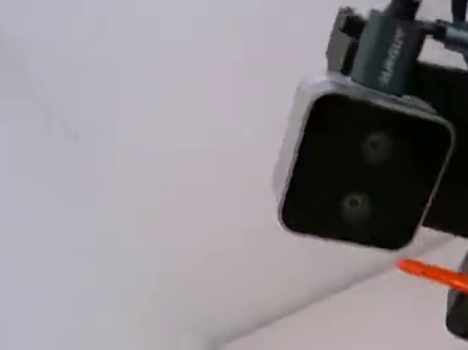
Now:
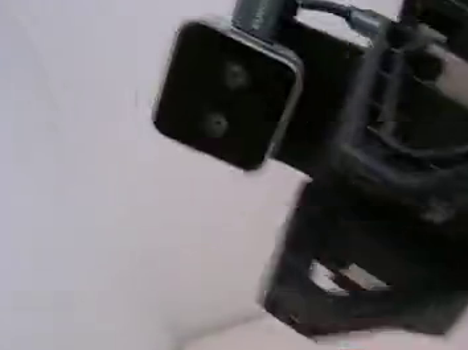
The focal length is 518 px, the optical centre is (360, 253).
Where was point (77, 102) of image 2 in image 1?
[84, 123]
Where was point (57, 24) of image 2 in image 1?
[55, 48]
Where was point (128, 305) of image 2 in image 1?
[160, 317]
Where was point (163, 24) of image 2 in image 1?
[159, 35]
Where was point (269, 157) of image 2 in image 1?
moved
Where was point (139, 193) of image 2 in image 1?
[155, 206]
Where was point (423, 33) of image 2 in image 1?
moved
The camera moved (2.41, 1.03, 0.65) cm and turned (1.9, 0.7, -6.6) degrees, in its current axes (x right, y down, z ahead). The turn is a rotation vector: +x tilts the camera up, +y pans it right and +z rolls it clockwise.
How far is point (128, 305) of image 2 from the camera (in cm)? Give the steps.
In image 1: (160, 317)
Lens distortion: small
With the camera's turn undone = (160, 317) rotated by (-1.9, -0.7, 6.6) degrees = (145, 311)
Parallax in x = 145 - 128 = 17 px
Pixels from centre = 145 - 360 = -215 px
Depth = (focal length * move right - pixels from centre * move ahead) / parallax = (518 * 2.41 - (-215) * 0.65) / 17 = (1248.38 - (-139.75)) / 17 = 1388.13 / 17 = 81.7 cm
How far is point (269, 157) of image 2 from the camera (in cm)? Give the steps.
In image 1: it moved, so can't triangulate
Estimated depth ~ 17.5 cm
